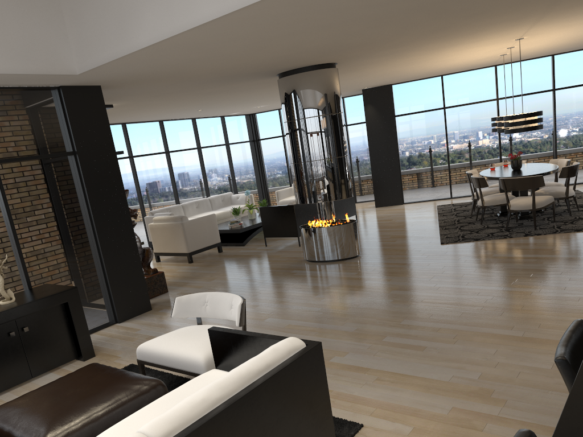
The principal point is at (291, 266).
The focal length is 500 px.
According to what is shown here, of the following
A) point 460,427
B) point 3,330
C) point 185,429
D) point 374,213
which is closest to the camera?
point 185,429

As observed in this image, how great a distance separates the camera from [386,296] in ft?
18.0

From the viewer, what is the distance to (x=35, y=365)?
4.67 meters

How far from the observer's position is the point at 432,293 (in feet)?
17.6

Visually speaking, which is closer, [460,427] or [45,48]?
[460,427]

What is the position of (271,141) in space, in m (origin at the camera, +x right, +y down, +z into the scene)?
(-0.55, -3.41, 13.68)

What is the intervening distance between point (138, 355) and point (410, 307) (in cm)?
265

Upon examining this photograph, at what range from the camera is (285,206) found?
29.0 ft

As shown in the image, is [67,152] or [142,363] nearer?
[142,363]

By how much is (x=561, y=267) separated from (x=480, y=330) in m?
1.99

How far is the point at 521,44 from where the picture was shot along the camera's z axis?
8010mm

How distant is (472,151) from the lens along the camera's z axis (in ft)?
37.0

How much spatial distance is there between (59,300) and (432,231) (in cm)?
595

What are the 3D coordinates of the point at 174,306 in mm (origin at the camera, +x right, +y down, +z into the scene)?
(-971, 330, 4173)

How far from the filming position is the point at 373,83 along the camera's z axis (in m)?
10.5

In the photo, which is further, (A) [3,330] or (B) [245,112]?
(B) [245,112]

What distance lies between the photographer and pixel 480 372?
354 centimetres

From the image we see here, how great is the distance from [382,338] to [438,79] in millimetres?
8565

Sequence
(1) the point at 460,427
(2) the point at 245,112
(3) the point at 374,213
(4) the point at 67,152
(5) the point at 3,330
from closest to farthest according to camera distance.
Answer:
(1) the point at 460,427, (5) the point at 3,330, (4) the point at 67,152, (3) the point at 374,213, (2) the point at 245,112

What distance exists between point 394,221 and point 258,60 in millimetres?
4995

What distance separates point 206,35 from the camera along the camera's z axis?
422cm

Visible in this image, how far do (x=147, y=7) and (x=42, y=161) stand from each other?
7.11 ft

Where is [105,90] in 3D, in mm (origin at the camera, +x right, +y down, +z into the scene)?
(-2284, -2162, 6175)
